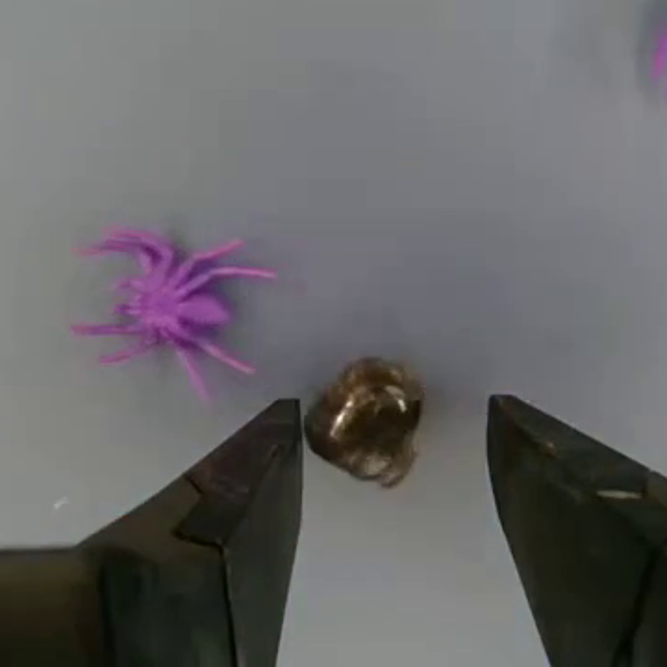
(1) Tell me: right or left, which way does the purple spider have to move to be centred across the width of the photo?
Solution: right
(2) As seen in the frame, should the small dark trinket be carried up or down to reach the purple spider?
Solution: up
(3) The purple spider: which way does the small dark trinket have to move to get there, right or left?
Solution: left
